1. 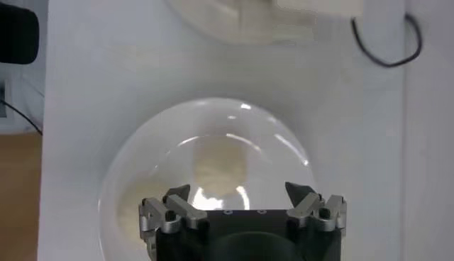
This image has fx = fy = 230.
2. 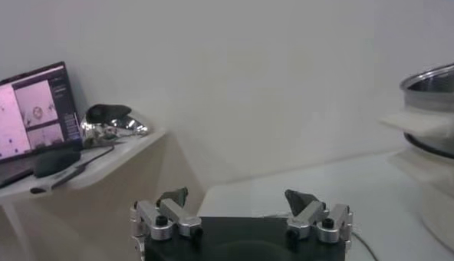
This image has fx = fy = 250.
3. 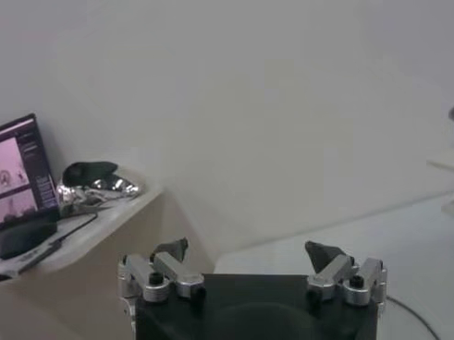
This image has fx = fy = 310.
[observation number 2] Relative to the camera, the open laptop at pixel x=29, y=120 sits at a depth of seventy-five centimetres.
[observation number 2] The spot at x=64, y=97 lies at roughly seventy-two centimetres from the camera.
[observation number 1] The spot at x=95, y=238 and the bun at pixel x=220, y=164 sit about nineteen centimetres from each other.
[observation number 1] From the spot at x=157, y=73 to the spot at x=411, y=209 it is fifty-one centimetres.
